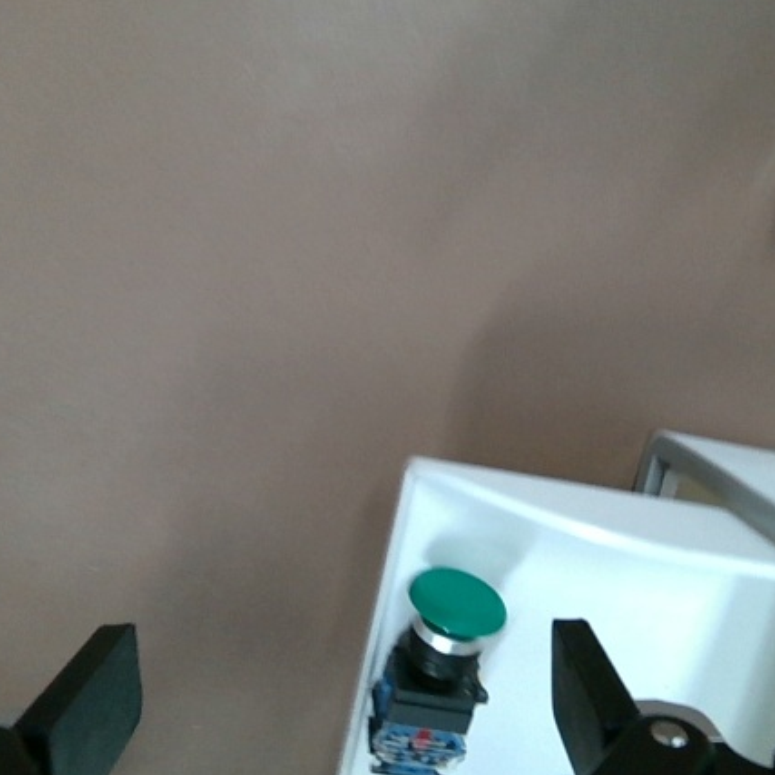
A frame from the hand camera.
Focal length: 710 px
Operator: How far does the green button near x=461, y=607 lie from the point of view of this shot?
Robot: 0.251 meters
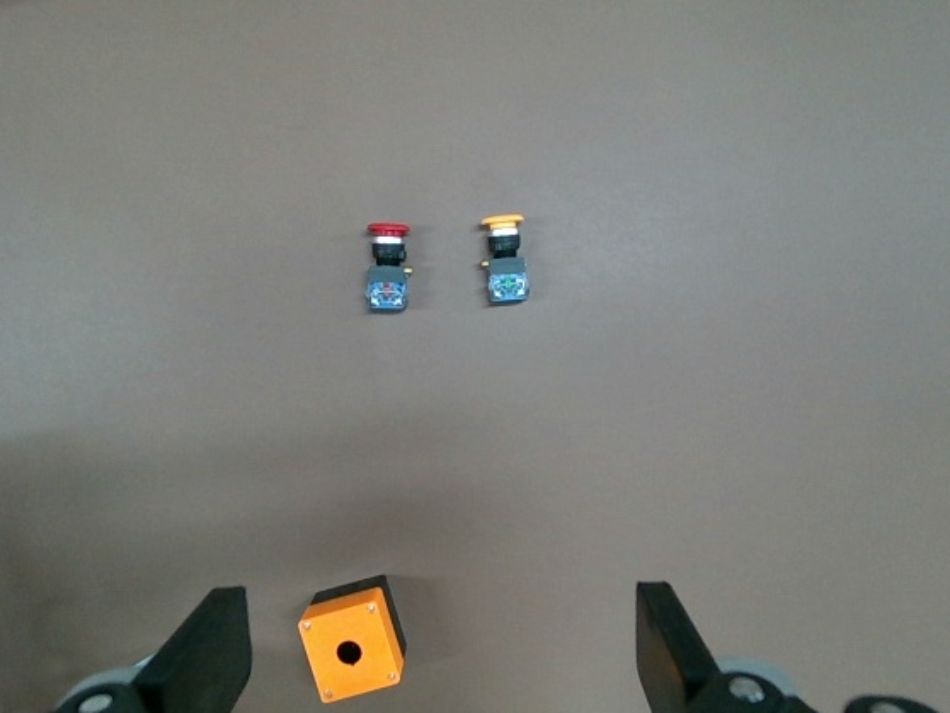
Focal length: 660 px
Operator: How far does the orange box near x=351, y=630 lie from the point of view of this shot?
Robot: 0.571 meters
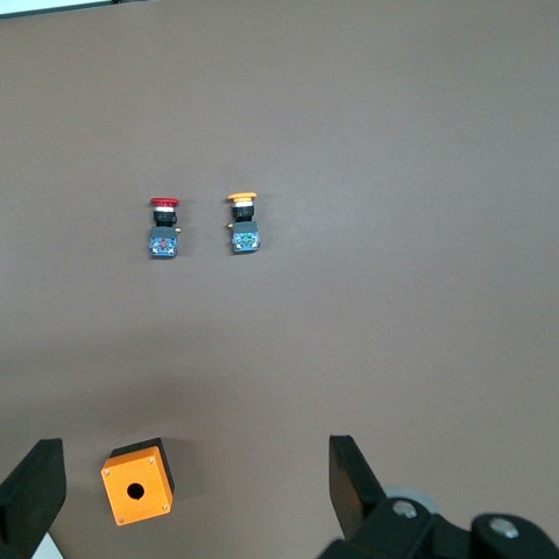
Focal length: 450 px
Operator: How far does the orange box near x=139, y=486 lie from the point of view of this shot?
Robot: 0.579 meters
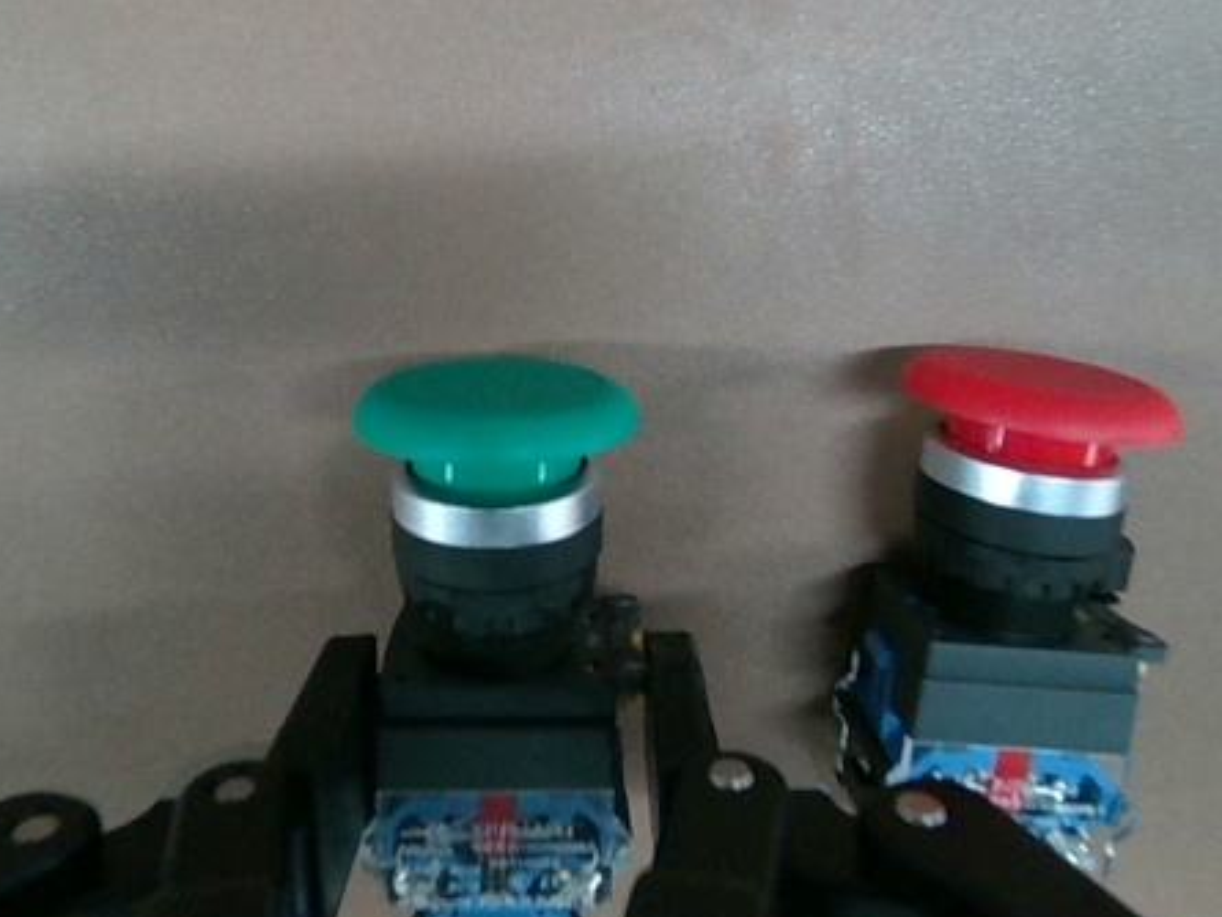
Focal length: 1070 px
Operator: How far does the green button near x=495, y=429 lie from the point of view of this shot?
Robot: 0.141 meters
